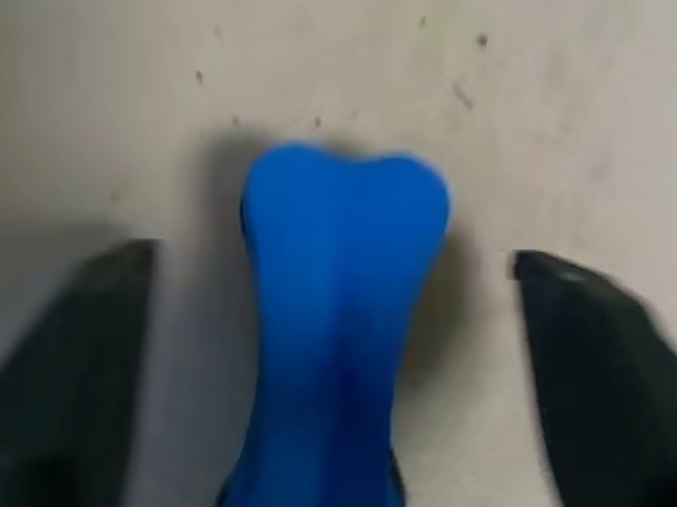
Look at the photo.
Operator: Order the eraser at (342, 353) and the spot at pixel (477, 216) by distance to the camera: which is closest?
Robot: The eraser at (342, 353).
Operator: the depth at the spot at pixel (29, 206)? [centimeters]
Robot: 12.7 cm.
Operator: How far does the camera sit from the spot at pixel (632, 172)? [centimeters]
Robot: 14.3 cm.
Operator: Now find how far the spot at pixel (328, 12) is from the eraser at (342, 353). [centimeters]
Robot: 6.2 cm.
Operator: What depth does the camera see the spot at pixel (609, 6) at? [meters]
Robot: 0.140 m.
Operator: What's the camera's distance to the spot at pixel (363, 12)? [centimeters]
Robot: 13.3 cm.
